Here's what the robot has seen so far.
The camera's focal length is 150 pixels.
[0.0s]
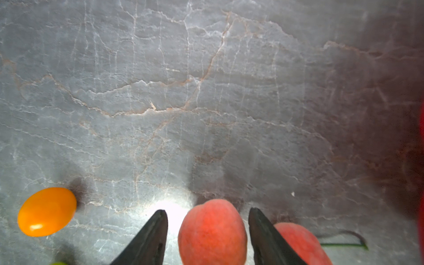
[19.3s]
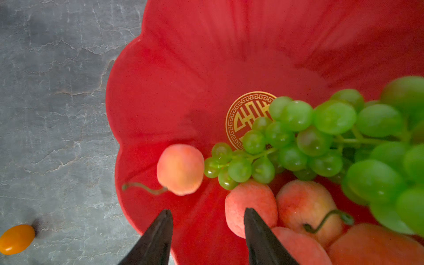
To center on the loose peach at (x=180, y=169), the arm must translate left.
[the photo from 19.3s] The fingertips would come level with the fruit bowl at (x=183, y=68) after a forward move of ten centimetres.
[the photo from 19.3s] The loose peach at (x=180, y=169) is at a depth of twelve centimetres.
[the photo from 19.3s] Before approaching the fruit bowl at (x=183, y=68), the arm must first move two centimetres to the left and seven centimetres up.
